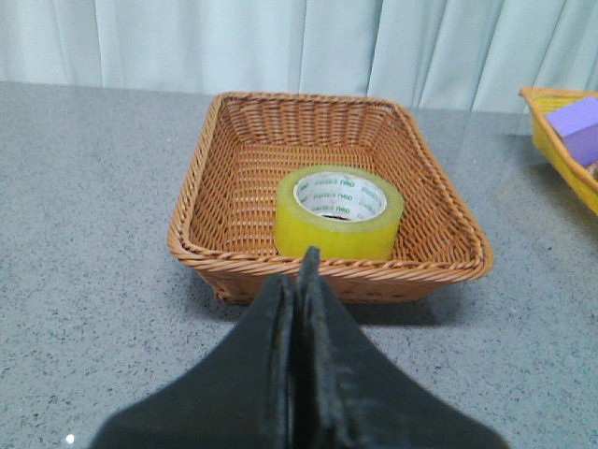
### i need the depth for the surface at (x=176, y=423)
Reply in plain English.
Roughly 53 mm from the viewpoint.

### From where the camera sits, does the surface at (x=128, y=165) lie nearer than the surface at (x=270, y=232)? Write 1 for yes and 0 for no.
0

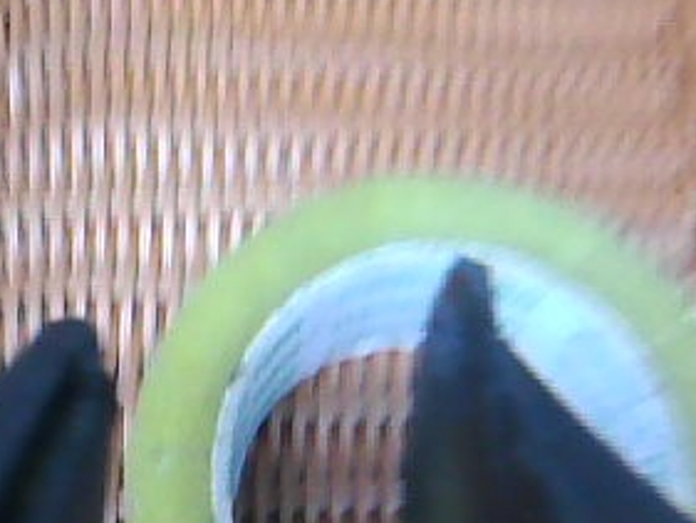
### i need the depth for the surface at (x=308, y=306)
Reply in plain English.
Roughly 223 mm from the viewpoint.

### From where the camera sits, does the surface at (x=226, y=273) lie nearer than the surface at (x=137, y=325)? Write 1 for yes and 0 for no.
1

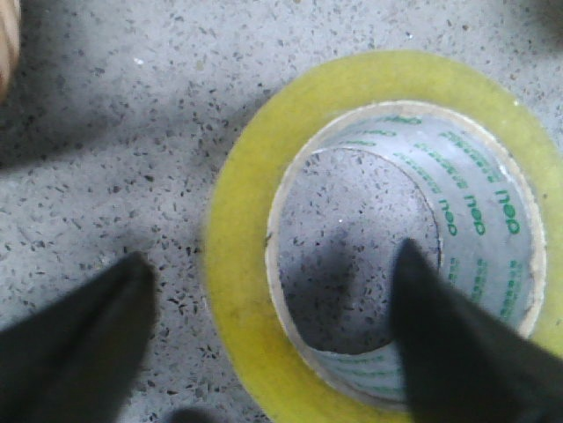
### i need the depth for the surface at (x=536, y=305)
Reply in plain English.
Roughly 119 mm from the viewpoint.

